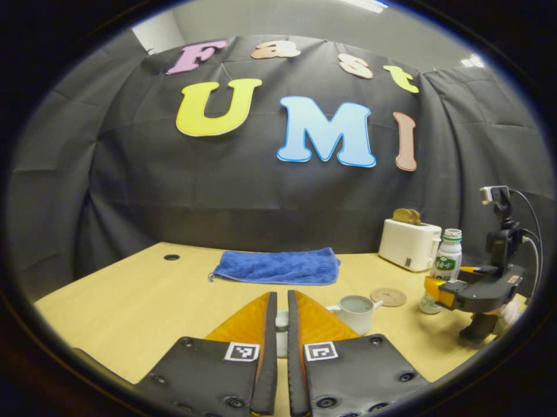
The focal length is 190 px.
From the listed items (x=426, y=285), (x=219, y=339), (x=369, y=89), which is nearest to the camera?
(x=219, y=339)

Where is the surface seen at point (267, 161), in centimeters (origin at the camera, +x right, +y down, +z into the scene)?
(-4.2, -19.6, 66.5)

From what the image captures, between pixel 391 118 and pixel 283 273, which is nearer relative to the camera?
pixel 283 273

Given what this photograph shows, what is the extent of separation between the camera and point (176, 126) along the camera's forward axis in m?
0.59

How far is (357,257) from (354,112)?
0.70m

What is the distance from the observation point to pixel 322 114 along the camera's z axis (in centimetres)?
66.0

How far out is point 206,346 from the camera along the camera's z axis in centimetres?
5.6

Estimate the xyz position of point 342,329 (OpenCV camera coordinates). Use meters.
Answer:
(0.033, 0.073, 0.076)

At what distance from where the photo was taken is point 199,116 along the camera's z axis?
600 millimetres

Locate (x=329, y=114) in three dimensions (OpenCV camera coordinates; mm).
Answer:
(207, -443, 669)

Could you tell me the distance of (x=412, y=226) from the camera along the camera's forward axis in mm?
524

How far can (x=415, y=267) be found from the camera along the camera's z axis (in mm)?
480

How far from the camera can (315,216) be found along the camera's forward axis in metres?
0.70

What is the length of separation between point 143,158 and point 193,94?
0.37 meters

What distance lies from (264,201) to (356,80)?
828 mm

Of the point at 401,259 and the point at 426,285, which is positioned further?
the point at 401,259

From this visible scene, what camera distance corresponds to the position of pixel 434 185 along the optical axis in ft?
2.27

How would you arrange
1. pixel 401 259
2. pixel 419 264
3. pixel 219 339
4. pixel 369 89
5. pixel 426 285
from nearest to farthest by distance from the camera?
pixel 219 339 → pixel 426 285 → pixel 419 264 → pixel 401 259 → pixel 369 89

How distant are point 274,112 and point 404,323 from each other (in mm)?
849

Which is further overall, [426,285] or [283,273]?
[283,273]

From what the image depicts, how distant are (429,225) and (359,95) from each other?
0.71 metres

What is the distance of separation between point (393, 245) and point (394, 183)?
0.31 metres

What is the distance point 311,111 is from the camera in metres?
0.66
